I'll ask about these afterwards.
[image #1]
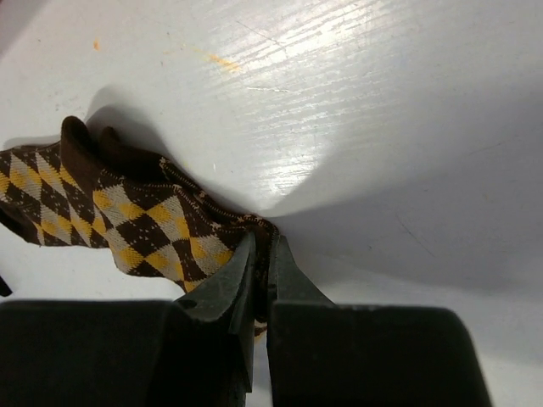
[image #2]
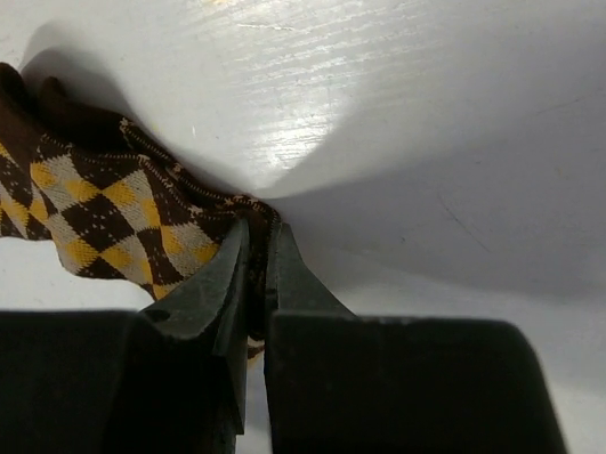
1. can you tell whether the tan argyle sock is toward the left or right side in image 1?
Left
